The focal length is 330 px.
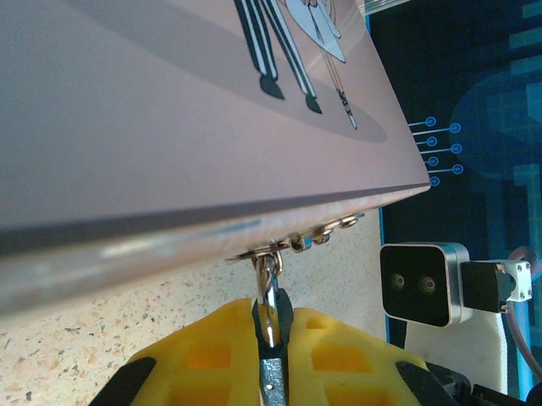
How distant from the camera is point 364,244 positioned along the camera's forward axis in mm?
512

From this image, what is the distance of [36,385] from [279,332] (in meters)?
0.117

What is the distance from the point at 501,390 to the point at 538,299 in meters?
0.501

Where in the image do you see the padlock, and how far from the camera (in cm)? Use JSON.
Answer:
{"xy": [273, 372], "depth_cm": 7.3}

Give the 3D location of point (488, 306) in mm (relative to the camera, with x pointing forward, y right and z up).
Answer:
(156, 104, -50)

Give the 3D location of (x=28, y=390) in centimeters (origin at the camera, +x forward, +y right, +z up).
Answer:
(12.7, -9.4, -7.3)

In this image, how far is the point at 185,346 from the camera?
0.068 meters

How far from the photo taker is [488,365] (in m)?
0.159

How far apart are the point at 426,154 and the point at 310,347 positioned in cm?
62.2

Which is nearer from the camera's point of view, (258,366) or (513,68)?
(258,366)

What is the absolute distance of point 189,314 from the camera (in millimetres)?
200

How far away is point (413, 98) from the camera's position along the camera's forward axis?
2.028ft

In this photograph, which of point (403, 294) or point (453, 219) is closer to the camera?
point (403, 294)

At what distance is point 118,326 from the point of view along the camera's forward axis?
0.160 m

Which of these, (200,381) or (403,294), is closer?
(200,381)

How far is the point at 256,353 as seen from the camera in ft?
0.213

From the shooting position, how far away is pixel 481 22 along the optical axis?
55.7cm

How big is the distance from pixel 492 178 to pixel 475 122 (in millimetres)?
102
